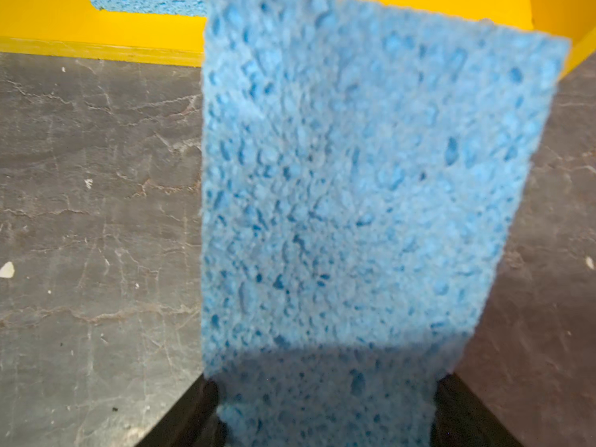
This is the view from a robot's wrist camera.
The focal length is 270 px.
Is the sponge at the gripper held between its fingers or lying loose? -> Held between the fingers
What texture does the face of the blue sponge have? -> Porous, with many small holes
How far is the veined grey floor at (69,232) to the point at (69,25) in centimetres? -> Approximately 12.3 centimetres
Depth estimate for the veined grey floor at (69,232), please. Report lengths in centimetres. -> Approximately 16.5 centimetres
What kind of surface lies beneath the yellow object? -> A dark grey, veined surface
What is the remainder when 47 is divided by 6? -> Five
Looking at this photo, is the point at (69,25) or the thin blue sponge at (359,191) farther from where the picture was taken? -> The point at (69,25)
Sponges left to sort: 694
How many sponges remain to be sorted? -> There are 694 sponges left to sort.
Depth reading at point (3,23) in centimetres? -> Approximately 18.4 centimetres
